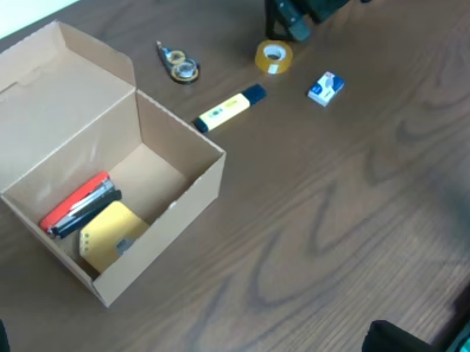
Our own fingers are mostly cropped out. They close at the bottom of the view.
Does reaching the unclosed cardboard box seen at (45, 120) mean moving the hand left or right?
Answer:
Left
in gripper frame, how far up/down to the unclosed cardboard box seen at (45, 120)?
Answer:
0.033 m down
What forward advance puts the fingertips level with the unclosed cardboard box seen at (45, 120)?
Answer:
Roughly 0.359 m
